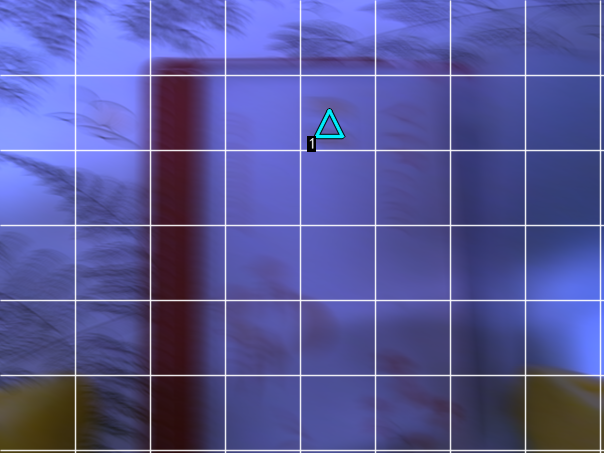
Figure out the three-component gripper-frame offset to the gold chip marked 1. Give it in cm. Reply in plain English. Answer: That's 0.6 cm to the right, 5.1 cm up and 3.3 cm forward.
